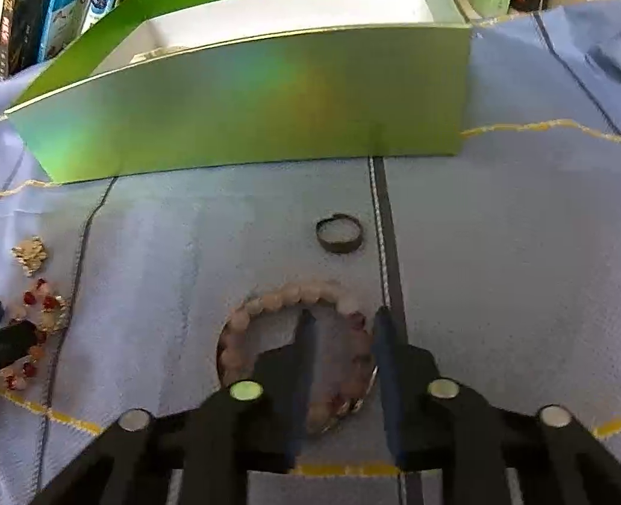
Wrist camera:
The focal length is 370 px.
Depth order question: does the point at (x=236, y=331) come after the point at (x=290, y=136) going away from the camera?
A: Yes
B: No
B
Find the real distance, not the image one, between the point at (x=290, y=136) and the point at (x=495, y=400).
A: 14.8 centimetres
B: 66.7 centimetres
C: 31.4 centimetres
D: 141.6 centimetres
A
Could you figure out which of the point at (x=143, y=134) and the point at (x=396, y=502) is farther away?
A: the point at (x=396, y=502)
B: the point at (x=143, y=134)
B
